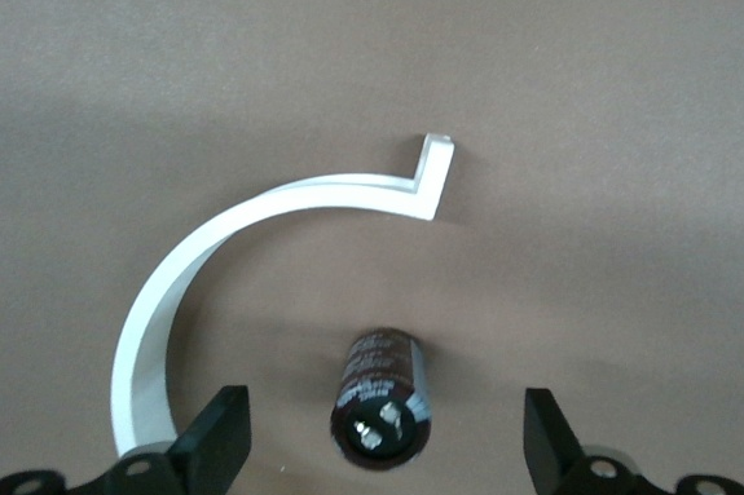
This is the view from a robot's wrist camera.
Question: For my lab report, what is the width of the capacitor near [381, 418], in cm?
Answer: My estimate is 2.6 cm.

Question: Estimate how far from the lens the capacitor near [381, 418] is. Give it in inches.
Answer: The depth is 5.6 in.

